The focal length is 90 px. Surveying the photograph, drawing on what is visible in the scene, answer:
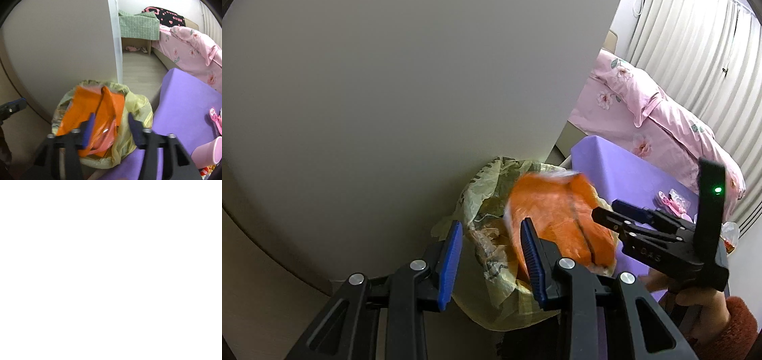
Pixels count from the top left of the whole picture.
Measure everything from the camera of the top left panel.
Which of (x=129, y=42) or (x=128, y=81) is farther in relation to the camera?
(x=129, y=42)

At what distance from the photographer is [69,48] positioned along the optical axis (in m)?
0.172

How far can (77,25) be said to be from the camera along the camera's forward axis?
0.425 feet

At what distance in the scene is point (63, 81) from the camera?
251mm

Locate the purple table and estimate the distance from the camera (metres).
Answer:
[184, 100], 0.164 metres

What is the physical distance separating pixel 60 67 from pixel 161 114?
287 millimetres

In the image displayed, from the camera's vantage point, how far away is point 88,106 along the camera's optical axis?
0.164m

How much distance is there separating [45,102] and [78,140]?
18.17 inches

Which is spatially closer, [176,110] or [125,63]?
[176,110]

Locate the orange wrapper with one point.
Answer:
[94, 105]

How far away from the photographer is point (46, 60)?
192mm

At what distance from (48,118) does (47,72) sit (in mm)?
453

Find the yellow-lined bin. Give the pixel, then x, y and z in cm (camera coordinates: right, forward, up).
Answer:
[137,105], at (5.7, 17.8, -2.6)

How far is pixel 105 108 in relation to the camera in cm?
14.5

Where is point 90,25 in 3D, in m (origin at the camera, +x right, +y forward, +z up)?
(-0.043, 0.133, 0.141)

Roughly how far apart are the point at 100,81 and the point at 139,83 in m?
0.794

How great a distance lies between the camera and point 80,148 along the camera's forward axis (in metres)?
0.061

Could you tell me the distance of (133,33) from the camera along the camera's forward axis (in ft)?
3.929

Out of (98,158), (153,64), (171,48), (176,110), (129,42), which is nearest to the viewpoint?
(98,158)

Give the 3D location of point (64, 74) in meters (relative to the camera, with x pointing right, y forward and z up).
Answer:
(-0.144, 0.233, 0.057)
